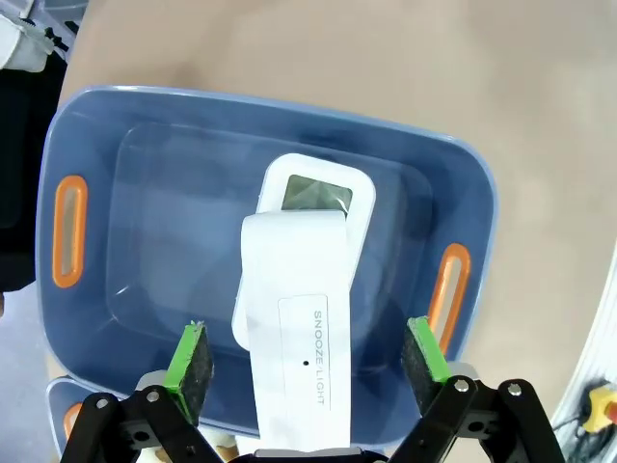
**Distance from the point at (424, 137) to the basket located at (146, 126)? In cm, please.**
around 21.3 cm

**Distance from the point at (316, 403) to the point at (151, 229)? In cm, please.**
around 19.3 cm

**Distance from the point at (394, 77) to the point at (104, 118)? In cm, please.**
around 22.5 cm

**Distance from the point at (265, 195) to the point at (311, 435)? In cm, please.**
around 14.4 cm

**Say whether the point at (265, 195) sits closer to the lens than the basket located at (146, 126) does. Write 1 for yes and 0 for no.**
1

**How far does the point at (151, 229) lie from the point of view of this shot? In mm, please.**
around 268 mm

